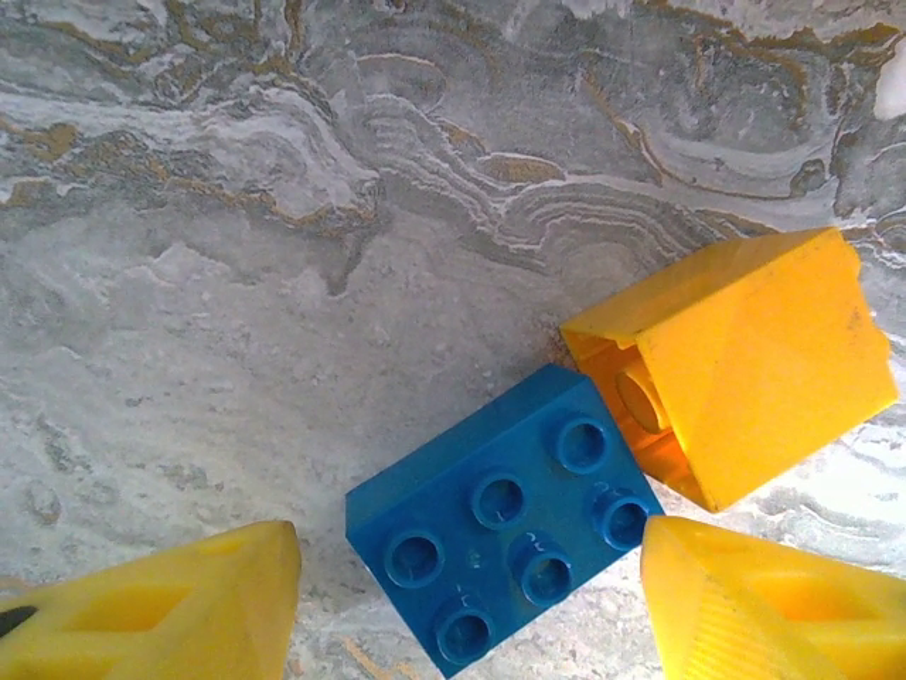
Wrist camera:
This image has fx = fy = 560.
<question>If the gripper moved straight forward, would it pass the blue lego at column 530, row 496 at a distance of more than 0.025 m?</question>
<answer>no</answer>
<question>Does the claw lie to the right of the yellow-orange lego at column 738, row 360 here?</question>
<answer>no</answer>
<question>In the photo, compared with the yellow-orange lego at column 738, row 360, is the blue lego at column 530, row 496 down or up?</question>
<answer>down</answer>
